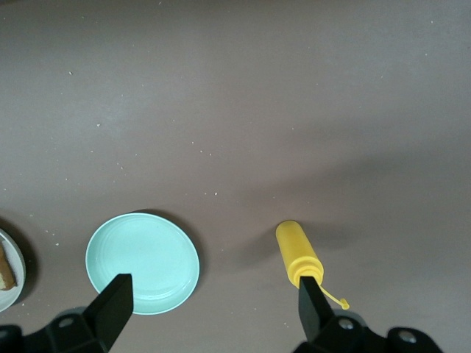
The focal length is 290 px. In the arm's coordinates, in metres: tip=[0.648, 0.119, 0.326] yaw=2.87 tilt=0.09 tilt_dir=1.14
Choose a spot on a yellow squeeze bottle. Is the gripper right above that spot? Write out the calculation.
Yellow squeeze bottle: pixel (299, 257)
Going straight down, the gripper lands at: (231, 173)
Error right in the picture ≈ 0.092 m
Error up in the picture ≈ -0.092 m
Picture right, in the arm's axes = (cos(yaw), sin(yaw)) = (cos(2.87), sin(2.87)) = (-0.963, 0.268)
Picture up, in the arm's axes = (-sin(yaw), cos(yaw)) = (-0.268, -0.963)
Move = error right * picture right + error up * picture up = 0.092 * (-0.963, 0.268) + (-0.092) * (-0.268, -0.963) = (-0.064, 0.113) m
Target = tip + move = (0.648, 0.119) + (-0.064, 0.113) = (0.584, 0.232) m
Length of the move = sqrt((-0.064)^2 + 0.113^2) = 0.130 m
Lined up (within 0.02 m)? 0.130 >= 0.02, so no
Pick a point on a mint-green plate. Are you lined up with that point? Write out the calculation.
Mint-green plate: pixel (143, 245)
Going straight down, the gripper lands at: (231, 173)
Error right in the picture ≈ -0.161 m
Error up in the picture ≈ -0.130 m
Picture right, in the arm's axes = (cos(yaw), sin(yaw)) = (cos(2.87), sin(2.87)) = (-0.963, 0.268)
Picture up, in the arm's axes = (-sin(yaw), cos(yaw)) = (-0.268, -0.963)
Move = error right * picture right + error up * picture up = -0.161 * (-0.963, 0.268) + (-0.130) * (-0.268, -0.963) = (0.190, 0.082) m
Target = tip + move = (0.648, 0.119) + (0.190, 0.082) = (0.838, 0.201) m
Length of the move = sqrt(0.190^2 + 0.082^2) = 0.207 m
Lined up (within 0.02 m)? 0.207 >= 0.02, so no
